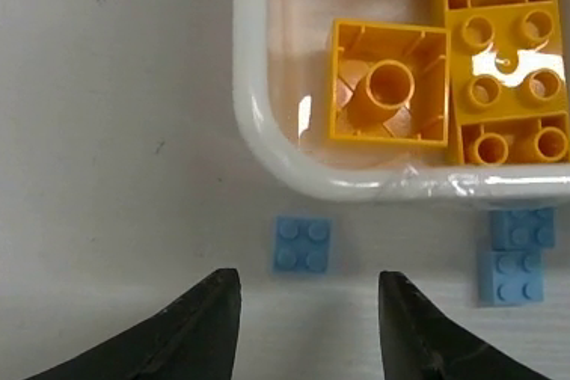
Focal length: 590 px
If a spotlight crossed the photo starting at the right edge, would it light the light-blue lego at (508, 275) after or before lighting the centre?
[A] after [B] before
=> B
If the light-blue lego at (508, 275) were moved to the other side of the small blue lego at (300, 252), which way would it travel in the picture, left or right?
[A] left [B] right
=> A
